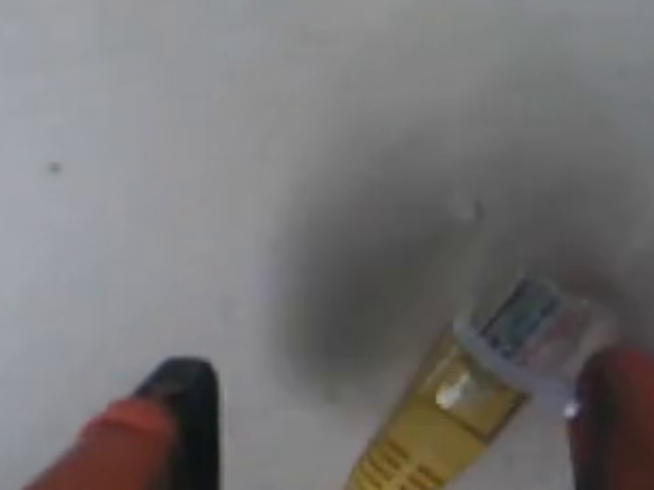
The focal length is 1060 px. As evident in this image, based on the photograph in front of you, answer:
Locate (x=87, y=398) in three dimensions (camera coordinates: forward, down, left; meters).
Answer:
(0.145, 0.020, 0.031)

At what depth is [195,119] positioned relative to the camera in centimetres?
13.0

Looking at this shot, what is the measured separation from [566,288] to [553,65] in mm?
29

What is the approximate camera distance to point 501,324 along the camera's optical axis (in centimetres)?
12.3

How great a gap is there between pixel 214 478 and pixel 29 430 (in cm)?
4.1

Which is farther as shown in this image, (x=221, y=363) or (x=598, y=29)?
(x=221, y=363)

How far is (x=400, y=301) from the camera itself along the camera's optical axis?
0.136m

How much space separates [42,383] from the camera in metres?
0.145

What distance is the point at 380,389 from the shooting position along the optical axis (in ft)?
0.461

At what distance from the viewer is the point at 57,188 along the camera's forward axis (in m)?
0.135

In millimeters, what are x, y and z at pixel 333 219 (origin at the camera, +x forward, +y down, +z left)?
(133, -3, -1)

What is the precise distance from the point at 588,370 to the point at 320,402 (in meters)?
0.037

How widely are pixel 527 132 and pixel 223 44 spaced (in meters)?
0.038

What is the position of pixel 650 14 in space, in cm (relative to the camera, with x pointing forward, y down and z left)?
(12.0, -2.7, -3.8)

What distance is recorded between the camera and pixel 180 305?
0.139 metres

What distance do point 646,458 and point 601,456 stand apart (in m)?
0.016

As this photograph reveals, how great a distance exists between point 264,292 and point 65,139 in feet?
0.101

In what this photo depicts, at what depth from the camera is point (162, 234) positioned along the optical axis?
13.6 centimetres

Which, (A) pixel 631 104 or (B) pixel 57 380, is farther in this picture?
(B) pixel 57 380

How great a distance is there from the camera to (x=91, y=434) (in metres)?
0.100
